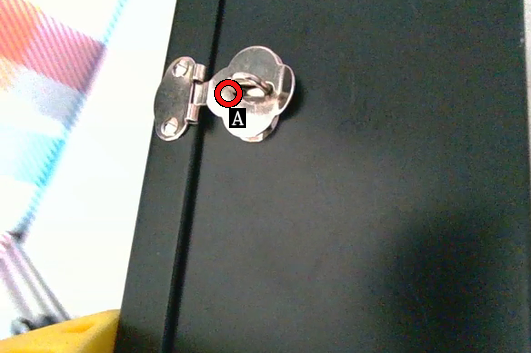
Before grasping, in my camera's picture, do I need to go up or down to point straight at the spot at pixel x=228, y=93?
Up.
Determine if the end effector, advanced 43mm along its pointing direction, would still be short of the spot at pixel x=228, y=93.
No.
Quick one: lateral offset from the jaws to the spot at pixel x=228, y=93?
16mm to the left.
